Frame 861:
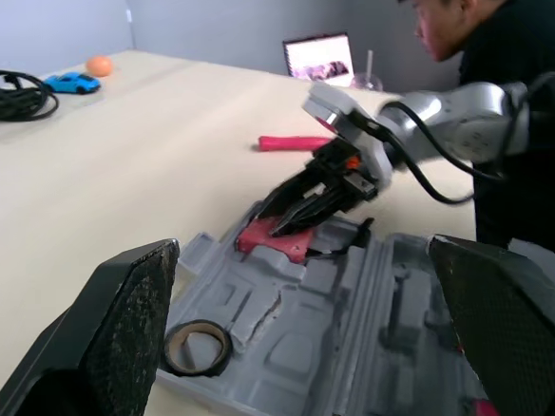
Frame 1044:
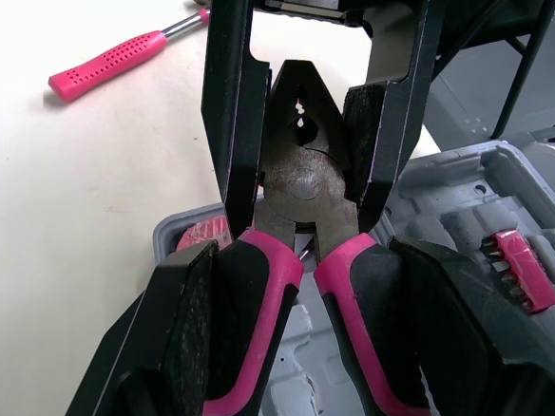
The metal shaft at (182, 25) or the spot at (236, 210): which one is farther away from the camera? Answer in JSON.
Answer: {"result": "metal shaft at (182, 25)"}
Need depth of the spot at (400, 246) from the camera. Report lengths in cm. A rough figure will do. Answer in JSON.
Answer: {"result_cm": 9}
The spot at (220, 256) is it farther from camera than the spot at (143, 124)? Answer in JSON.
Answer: {"result": false}
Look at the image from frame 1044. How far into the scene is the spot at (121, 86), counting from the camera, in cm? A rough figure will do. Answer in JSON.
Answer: {"result_cm": 30}
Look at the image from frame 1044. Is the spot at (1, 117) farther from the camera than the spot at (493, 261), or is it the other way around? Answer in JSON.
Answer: {"result": "spot at (1, 117)"}
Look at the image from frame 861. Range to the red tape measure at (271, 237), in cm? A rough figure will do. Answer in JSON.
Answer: {"result_cm": 32}
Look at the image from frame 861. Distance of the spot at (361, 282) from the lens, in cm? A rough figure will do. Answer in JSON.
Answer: {"result_cm": 28}
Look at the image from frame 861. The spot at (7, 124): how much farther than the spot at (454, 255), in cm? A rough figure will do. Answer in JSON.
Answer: {"result_cm": 43}
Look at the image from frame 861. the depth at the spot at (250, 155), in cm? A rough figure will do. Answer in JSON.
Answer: {"result_cm": 47}
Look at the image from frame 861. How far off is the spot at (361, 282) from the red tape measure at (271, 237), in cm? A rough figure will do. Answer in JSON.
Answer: {"result_cm": 9}
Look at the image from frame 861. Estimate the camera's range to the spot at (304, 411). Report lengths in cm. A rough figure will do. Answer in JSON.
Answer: {"result_cm": 20}
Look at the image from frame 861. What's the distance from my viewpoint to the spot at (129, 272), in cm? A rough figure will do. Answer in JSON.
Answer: {"result_cm": 7}
